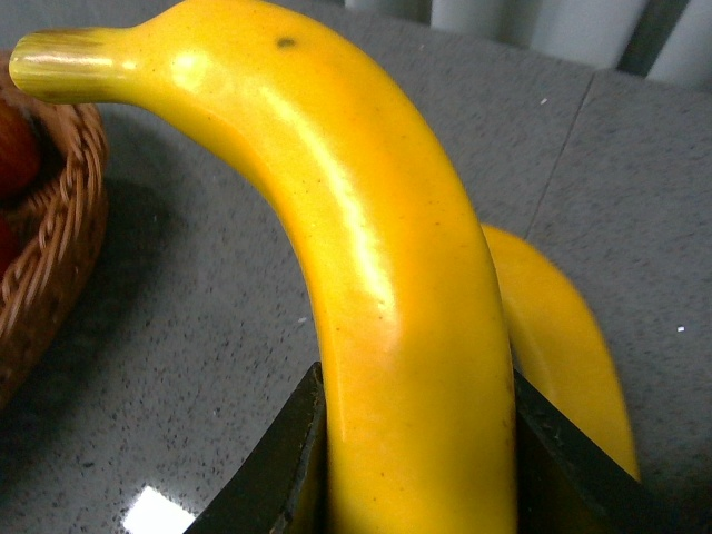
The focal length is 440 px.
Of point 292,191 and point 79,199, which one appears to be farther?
point 79,199

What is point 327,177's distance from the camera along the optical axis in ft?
0.25

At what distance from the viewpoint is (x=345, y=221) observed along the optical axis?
7.4 cm

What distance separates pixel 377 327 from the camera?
0.07 m

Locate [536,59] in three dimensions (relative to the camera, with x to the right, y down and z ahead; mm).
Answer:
(140, -165, 341)

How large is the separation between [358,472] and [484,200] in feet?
0.79

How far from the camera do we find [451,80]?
0.34 m

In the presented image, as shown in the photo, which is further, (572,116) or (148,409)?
(572,116)

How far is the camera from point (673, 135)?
0.29 meters

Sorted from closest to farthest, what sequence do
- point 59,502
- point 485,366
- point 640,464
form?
point 485,366, point 640,464, point 59,502

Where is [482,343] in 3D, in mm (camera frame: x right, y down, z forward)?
(20, 12, 72)

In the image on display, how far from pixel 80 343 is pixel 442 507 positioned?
267 mm

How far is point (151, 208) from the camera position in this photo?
0.31 meters

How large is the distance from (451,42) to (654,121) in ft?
0.54

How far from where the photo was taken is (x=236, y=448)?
226 mm

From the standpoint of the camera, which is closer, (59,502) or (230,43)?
(230,43)

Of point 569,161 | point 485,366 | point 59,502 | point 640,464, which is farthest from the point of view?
point 569,161

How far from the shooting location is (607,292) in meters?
0.24

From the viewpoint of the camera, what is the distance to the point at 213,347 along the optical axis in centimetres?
25.4

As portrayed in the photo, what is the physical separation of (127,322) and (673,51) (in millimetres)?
410

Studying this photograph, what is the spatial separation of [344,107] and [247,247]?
0.717 ft

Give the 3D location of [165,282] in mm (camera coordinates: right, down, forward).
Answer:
(-121, 6, 279)

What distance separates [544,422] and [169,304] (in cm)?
24.5
